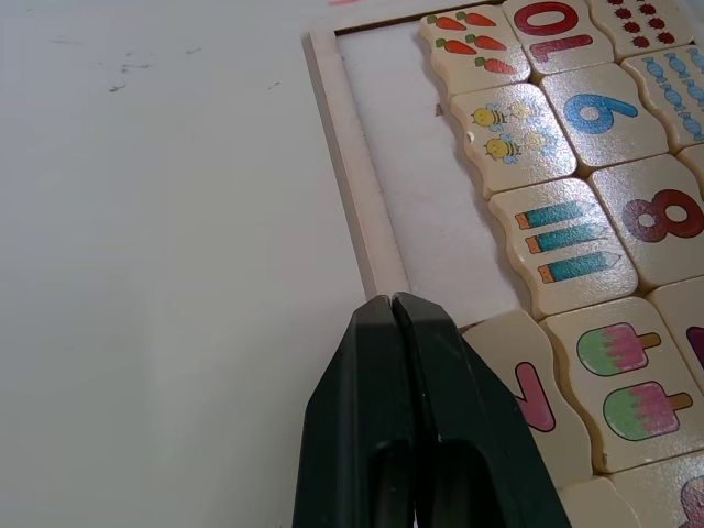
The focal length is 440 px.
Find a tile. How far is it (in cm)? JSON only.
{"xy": [624, 376], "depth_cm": 10.0}
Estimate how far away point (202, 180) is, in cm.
13.3
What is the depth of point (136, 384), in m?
0.11
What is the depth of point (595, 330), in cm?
10.4
